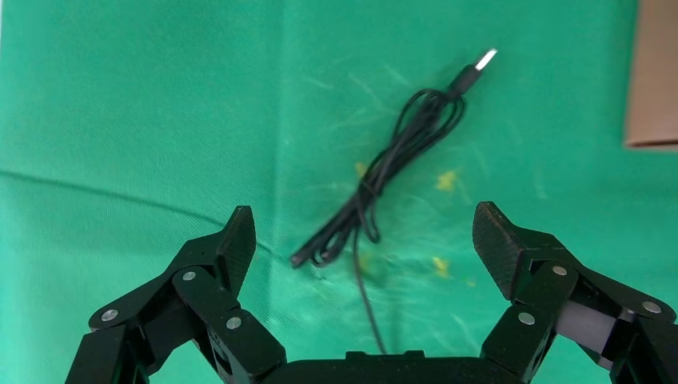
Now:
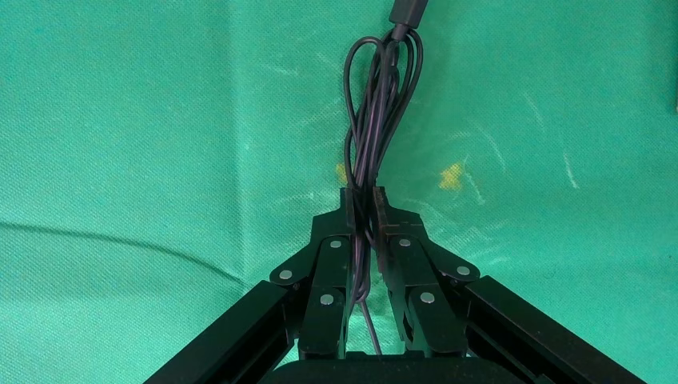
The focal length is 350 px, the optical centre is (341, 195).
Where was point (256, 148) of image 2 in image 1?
[293, 144]
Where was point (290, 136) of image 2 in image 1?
[322, 137]
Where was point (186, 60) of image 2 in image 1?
[245, 68]
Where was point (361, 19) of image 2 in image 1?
[386, 49]
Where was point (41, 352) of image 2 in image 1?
[101, 296]
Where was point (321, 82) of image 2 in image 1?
[350, 95]
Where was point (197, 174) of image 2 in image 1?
[244, 161]
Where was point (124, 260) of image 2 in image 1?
[177, 226]
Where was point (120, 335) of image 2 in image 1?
hidden
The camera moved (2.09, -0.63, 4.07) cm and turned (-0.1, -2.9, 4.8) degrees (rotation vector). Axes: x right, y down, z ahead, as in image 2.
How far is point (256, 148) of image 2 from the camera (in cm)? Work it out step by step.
Same point in image 1: (293, 144)
Lens distortion: small
Without the rotation = (293, 144) rotated by (0.1, 2.9, -4.8) degrees = (307, 147)
Disparity in x = 307 - 256 = 51 px
Pixels from centre = 307 - 341 = -34 px
Depth = (focal length * move right - pixels from centre * move ahead) / disparity = (350 * 2.09 - (-34) * 4.07) / 51 = (731.5 - (-138.38)) / 51 = 869.88 / 51 = 17.1 cm
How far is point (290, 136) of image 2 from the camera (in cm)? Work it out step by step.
Same point in image 1: (322, 137)
Lens distortion: small
Without the rotation = (322, 137) rotated by (0.1, 2.9, -4.8) degrees = (335, 138)
Disparity in x = 335 - 290 = 45 px
Pixels from centre = 335 - 341 = -6 px
Depth = (focal length * move right - pixels from centre * move ahead) / disparity = (350 * 2.09 - (-6) * 4.07) / 45 = (731.5 - (-24.42)) / 45 = 755.92 / 45 = 16.8 cm
